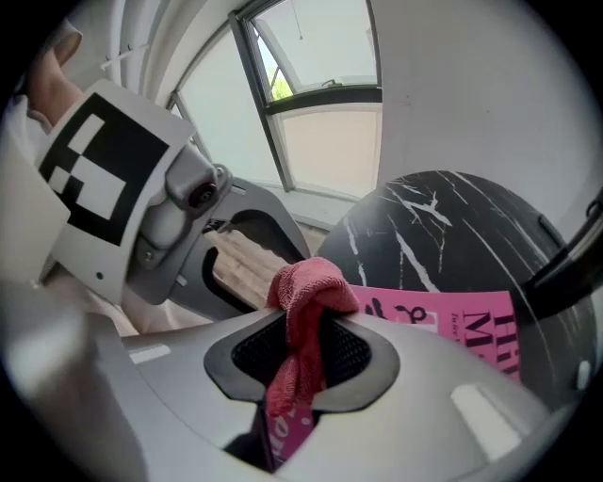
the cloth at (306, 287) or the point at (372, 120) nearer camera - The cloth at (306, 287)
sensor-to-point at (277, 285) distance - 4 inches
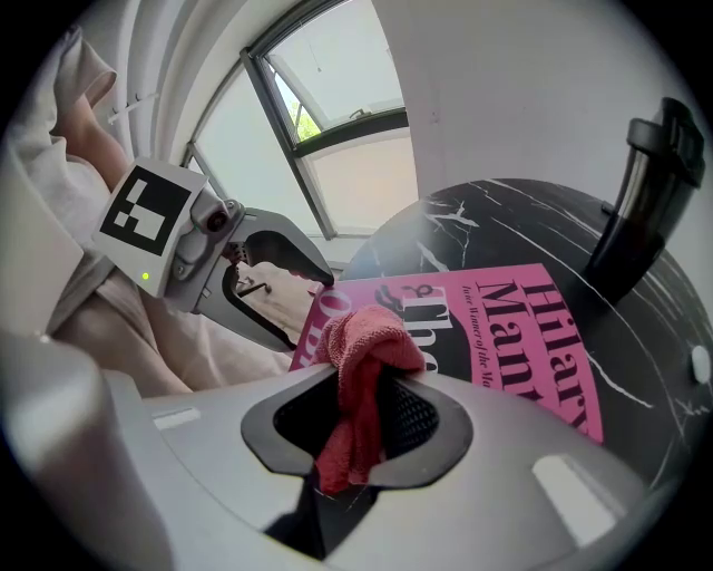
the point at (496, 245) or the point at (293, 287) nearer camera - The point at (496, 245)
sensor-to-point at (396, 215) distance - 12 inches
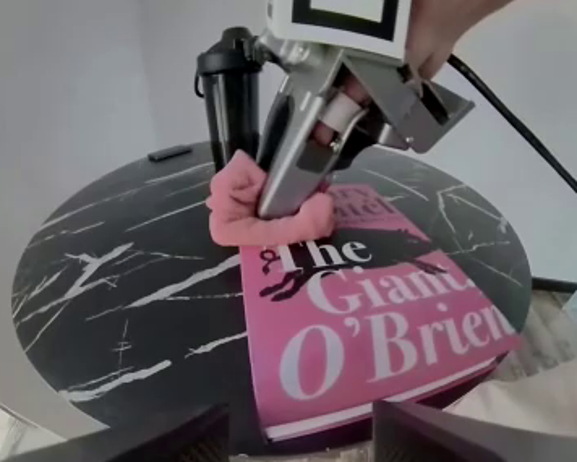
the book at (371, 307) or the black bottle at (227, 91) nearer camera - The book
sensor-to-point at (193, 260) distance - 9 inches
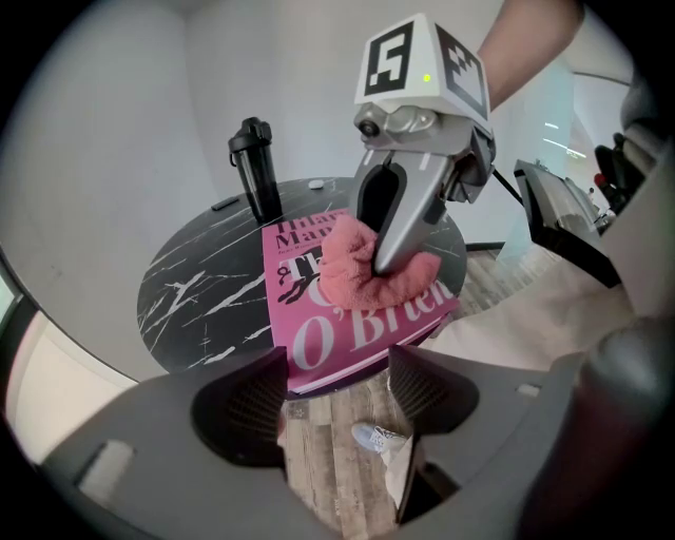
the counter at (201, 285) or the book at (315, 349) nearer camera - The book
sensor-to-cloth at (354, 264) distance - 5 inches
